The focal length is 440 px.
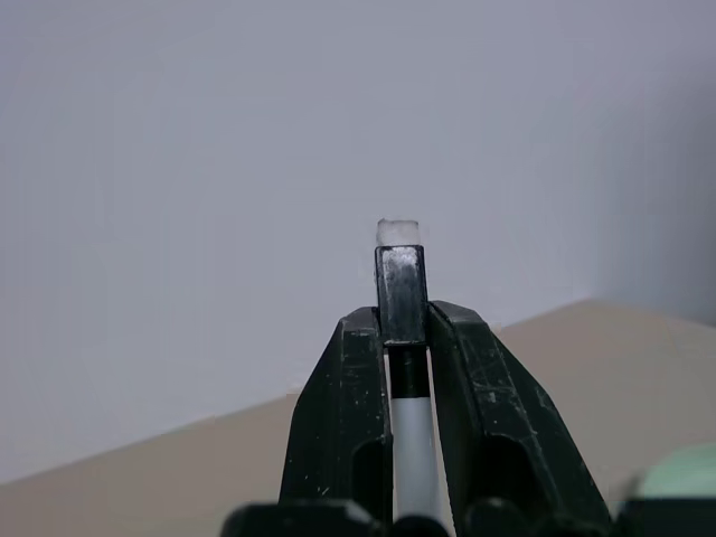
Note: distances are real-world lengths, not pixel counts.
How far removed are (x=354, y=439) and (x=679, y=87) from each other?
105.8 cm

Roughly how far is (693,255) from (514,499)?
1026 mm

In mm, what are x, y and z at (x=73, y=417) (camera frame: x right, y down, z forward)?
(-348, 180, 532)

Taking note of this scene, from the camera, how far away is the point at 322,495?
5.6cm

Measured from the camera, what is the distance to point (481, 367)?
7.1cm

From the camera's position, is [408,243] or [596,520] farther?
[408,243]

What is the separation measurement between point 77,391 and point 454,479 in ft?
1.933

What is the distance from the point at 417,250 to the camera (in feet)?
0.336

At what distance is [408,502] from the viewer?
0.088 metres

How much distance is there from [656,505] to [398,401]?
0.050m

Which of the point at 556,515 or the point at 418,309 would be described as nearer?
the point at 556,515

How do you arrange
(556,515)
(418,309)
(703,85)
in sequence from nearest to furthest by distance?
1. (556,515)
2. (418,309)
3. (703,85)

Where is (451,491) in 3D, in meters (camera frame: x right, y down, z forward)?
(0.016, 0.038, 0.075)

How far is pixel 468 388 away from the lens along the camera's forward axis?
6.7 cm

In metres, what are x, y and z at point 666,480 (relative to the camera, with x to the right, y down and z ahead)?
(0.228, 0.156, 0.323)

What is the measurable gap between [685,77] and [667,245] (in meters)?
0.323

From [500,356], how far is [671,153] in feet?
3.256

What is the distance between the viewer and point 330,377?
0.070 meters

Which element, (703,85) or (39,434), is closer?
(39,434)

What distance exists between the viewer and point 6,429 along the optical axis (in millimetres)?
517

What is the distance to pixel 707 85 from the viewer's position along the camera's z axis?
844 mm

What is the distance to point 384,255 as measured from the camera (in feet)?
0.331

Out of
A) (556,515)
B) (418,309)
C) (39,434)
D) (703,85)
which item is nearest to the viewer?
(556,515)
